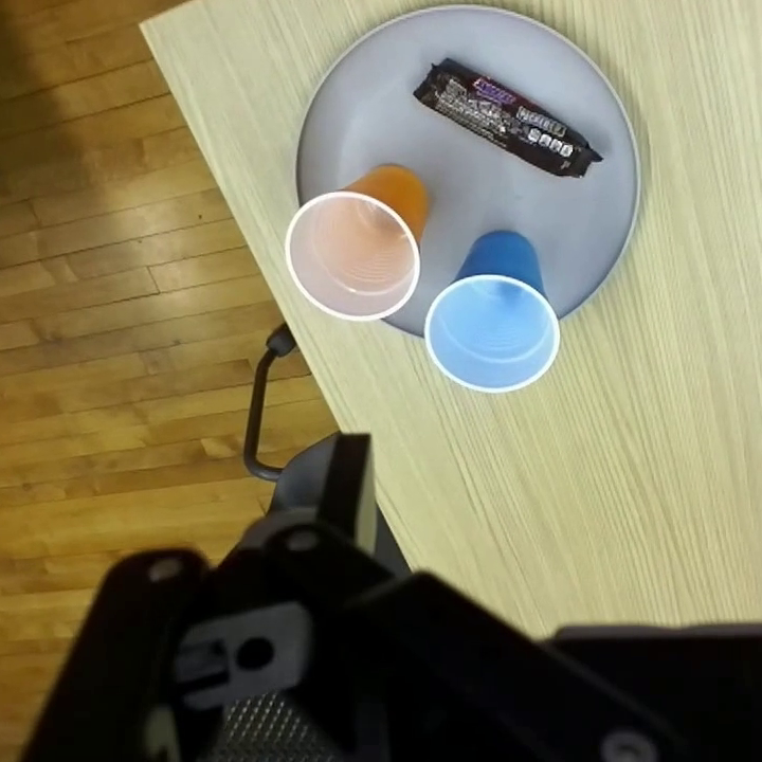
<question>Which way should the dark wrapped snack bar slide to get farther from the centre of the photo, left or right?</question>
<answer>right</answer>
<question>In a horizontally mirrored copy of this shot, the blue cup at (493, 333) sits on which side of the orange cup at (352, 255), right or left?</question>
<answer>left</answer>
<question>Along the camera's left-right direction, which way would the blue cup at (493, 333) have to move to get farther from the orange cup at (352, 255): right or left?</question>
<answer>right</answer>
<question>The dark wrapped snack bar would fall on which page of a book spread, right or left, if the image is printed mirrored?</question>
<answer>left</answer>
